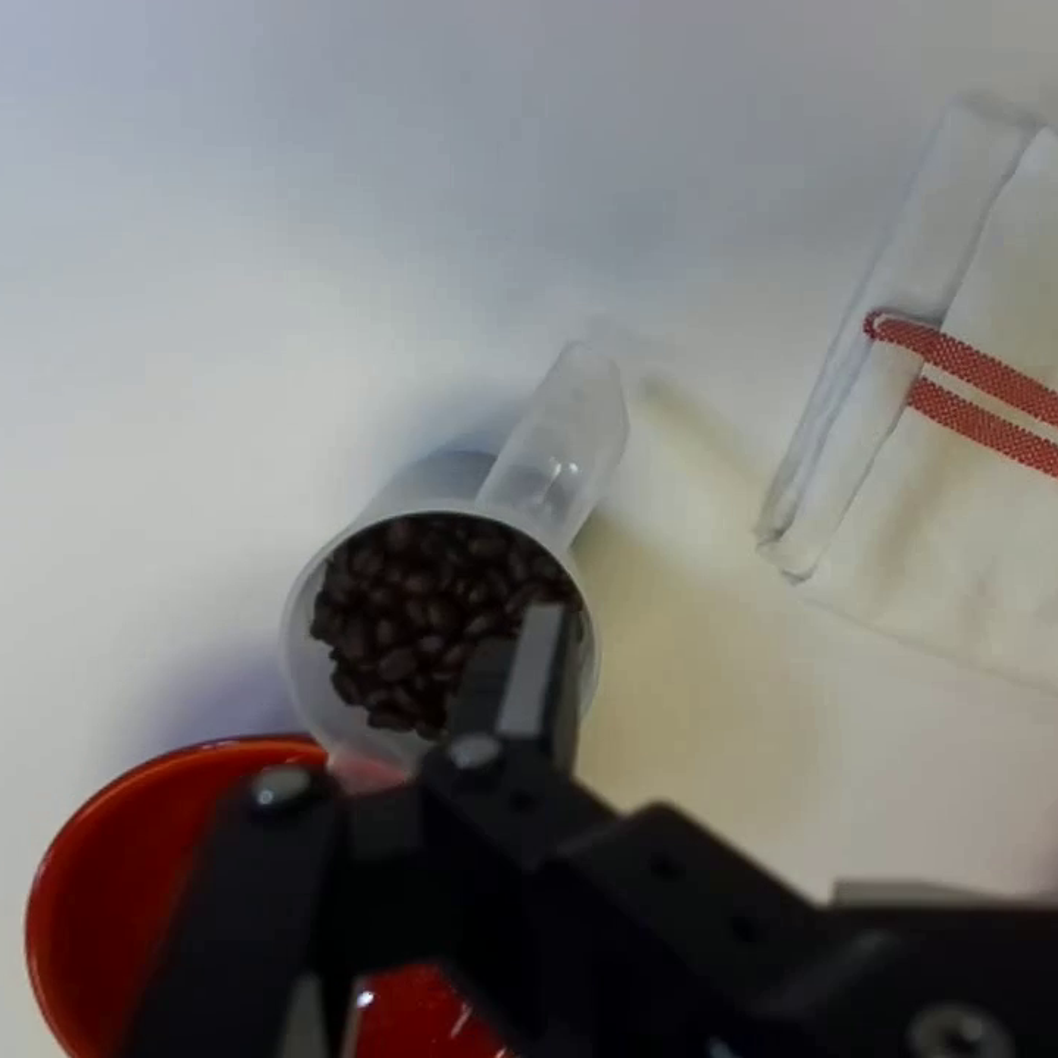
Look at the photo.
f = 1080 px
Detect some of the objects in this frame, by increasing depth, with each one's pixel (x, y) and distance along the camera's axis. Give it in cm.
1. clear plastic measuring cup: [551, 469]; 34.0 cm
2. red bowl: [103, 895]; 36.5 cm

